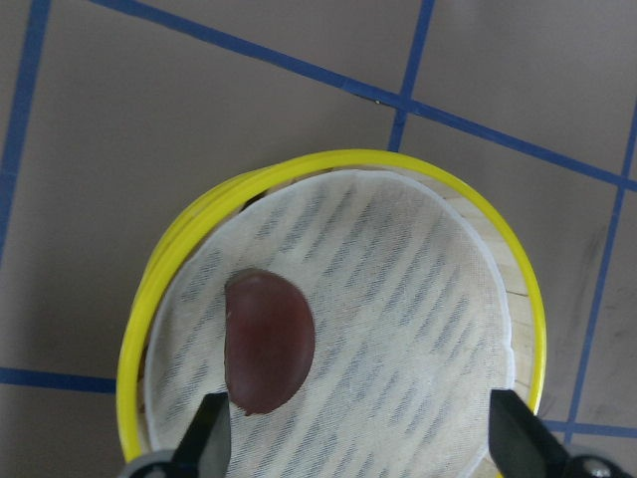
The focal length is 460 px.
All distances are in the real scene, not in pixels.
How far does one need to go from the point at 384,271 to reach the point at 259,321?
8.7 centimetres

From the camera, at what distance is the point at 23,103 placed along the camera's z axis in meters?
0.27

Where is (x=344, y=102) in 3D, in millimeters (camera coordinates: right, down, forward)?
(16, -100, 339)

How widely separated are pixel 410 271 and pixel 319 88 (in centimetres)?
15.0

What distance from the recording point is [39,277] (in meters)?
0.28

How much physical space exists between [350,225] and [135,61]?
0.17 meters

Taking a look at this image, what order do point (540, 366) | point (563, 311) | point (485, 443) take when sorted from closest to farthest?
point (540, 366) < point (485, 443) < point (563, 311)

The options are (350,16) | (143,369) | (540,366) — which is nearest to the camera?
(143,369)

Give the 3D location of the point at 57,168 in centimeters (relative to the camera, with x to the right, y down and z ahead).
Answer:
(-16.3, -4.3, 28.2)

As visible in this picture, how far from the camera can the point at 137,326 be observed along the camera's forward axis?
190 millimetres

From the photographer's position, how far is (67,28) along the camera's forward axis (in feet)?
0.91

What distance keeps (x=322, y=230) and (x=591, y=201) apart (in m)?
0.30

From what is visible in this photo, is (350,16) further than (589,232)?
No

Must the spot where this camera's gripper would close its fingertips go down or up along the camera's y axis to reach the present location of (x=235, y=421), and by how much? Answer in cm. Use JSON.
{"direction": "down", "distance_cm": 4.2}

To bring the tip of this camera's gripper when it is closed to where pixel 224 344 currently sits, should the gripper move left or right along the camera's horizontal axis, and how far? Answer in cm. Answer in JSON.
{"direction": "left", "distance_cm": 6.3}

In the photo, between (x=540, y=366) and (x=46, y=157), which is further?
(x=46, y=157)

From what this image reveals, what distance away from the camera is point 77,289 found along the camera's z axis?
0.29 m

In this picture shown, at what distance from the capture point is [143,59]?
0.29 metres

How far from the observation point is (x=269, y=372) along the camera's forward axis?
0.22 meters

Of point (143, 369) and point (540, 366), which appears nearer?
point (143, 369)

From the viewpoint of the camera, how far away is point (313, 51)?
0.33 m

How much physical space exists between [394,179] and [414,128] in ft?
0.40

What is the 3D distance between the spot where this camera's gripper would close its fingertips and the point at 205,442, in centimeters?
6.0

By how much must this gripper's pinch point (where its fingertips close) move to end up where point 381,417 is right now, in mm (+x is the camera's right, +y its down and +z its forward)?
(24, 51, 120)

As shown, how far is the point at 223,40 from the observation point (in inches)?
12.14

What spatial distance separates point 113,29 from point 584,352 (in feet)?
1.54

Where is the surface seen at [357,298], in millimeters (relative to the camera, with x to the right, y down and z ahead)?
(21, 36, 272)
